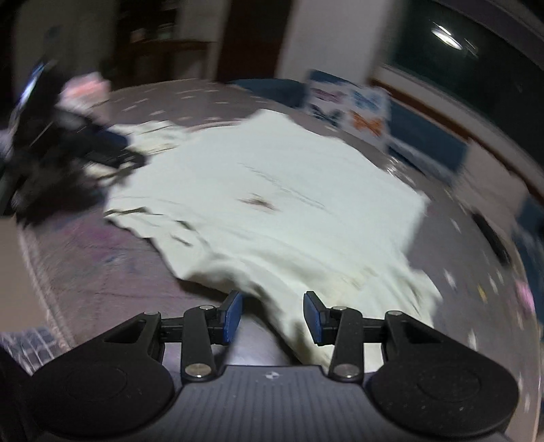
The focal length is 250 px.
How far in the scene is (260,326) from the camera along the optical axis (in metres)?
0.177

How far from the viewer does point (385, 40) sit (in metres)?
1.604

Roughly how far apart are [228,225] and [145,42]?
2.775 m

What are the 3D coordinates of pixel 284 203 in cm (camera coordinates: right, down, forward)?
(1.5, -3.8, 30.6)

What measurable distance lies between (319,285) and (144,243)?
164mm

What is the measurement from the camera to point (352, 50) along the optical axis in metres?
1.582

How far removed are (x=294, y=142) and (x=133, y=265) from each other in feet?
1.202

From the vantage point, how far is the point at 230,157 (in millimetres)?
364

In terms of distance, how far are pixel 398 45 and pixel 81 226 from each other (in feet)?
9.650

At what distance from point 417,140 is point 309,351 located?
1908 millimetres

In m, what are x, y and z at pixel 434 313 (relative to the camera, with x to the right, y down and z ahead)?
(0.177, 0.087, 0.225)

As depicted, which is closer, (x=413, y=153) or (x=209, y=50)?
(x=413, y=153)

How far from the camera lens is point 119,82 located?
2.696 metres

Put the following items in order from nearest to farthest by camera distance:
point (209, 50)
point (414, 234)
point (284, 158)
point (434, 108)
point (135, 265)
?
point (135, 265) < point (414, 234) < point (284, 158) < point (434, 108) < point (209, 50)

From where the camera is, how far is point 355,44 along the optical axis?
1.533 metres

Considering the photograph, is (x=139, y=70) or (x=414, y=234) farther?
(x=139, y=70)

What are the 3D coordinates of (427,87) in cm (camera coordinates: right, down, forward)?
(150.9, -142.9, 178.2)

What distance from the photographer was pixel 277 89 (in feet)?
5.289

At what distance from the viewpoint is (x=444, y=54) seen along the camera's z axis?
157.1cm

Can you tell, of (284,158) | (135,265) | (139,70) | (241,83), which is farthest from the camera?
(139,70)

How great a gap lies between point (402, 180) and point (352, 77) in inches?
70.10

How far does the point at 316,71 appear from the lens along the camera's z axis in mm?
1746

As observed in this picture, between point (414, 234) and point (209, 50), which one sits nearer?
point (414, 234)
